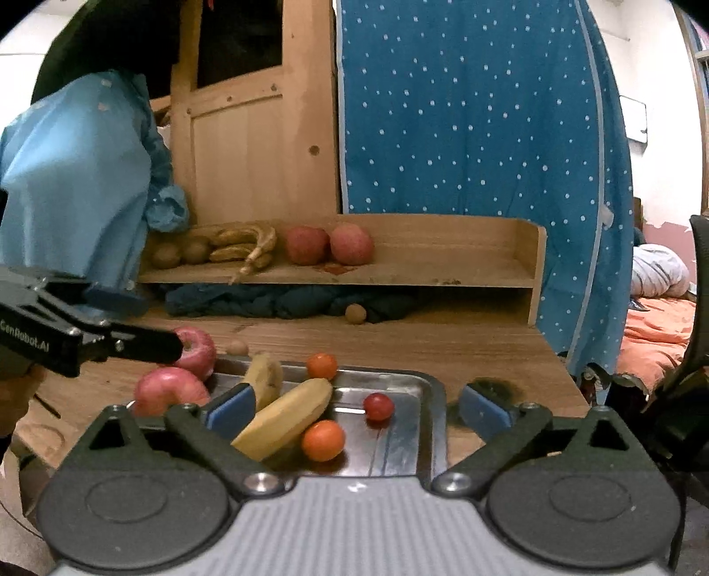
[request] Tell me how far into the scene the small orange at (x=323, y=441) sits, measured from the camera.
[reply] 22.0 cm
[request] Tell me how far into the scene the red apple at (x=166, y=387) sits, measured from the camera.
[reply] 22.3 cm
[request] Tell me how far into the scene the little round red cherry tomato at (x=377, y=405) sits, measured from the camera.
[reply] 26.4 cm
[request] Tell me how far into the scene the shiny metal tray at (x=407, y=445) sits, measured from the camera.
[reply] 24.0 cm
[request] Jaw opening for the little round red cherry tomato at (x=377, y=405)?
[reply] 2.5 cm
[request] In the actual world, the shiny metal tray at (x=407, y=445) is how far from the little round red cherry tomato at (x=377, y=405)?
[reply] 4.2 cm
